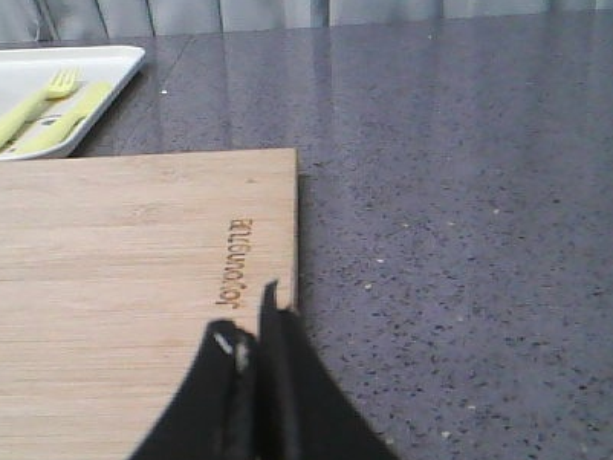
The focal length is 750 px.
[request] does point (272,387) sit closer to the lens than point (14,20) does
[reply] Yes.
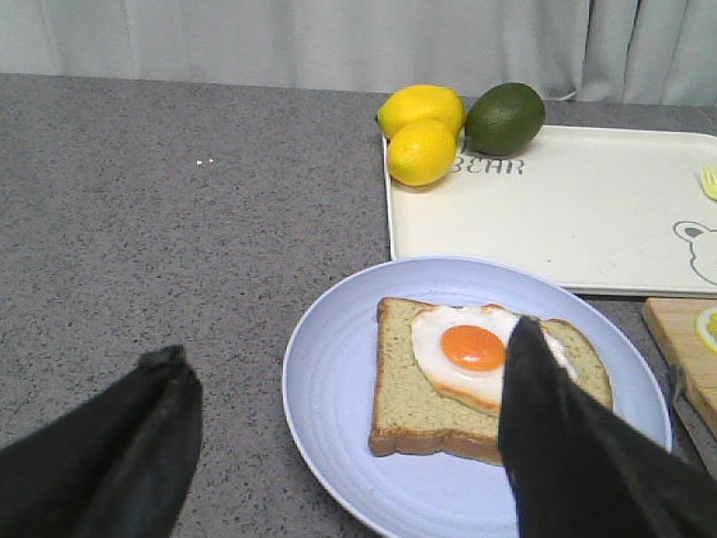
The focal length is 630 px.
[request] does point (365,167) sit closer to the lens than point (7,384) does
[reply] No.
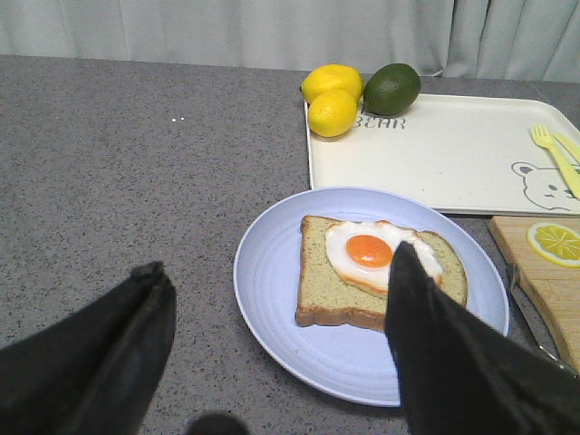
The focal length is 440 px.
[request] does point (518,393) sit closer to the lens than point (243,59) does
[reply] Yes.
